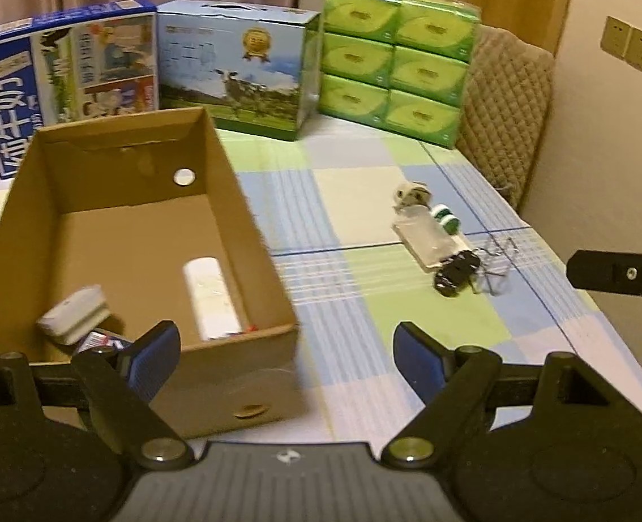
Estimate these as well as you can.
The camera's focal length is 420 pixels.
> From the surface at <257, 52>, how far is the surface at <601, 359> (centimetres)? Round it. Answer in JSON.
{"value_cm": 63}
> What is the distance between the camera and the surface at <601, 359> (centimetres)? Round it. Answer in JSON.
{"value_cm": 41}
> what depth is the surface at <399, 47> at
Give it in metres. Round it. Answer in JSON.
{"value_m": 0.64}
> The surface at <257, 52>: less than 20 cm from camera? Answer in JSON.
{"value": false}
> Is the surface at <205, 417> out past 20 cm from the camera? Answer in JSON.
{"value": true}
